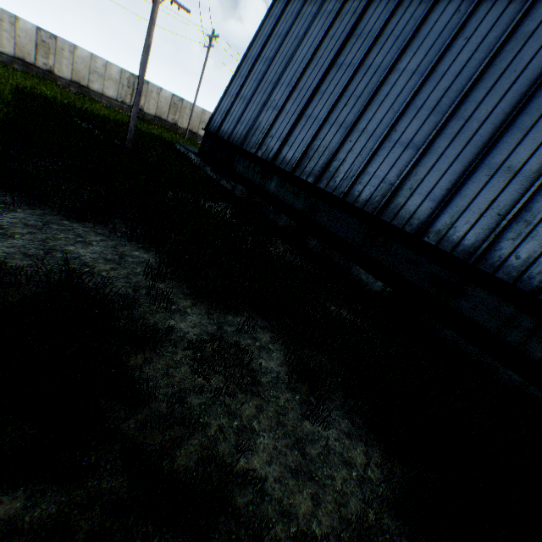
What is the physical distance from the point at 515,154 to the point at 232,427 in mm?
8619

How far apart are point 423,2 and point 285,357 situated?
12583 millimetres

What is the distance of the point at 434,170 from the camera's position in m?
7.69

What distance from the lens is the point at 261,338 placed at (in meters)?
4.39

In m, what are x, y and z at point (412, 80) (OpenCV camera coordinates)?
(4.56, -6.18, 8.77)

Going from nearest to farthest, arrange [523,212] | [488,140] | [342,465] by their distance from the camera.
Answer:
[342,465] < [523,212] < [488,140]

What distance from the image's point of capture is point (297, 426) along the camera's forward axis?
3.20 metres

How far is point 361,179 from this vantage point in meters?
9.08

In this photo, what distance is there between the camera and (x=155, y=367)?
311 centimetres

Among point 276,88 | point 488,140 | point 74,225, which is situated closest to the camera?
point 74,225

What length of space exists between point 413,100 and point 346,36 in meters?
4.83

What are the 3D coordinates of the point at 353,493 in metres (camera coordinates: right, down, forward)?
(0.84, 2.27, 2.77)

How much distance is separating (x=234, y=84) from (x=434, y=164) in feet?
43.1

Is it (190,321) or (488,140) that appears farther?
(488,140)

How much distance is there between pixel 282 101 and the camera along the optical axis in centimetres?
1265

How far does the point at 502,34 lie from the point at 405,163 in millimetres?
3986

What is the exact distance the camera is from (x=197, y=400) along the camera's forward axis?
2961 mm

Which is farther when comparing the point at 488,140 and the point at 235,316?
the point at 488,140

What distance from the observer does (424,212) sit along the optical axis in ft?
24.9

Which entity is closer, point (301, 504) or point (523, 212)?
point (301, 504)

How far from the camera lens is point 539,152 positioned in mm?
6312

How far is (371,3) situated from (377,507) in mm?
15325

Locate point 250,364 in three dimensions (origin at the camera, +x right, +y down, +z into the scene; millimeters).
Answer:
(-289, 1302, 3770)
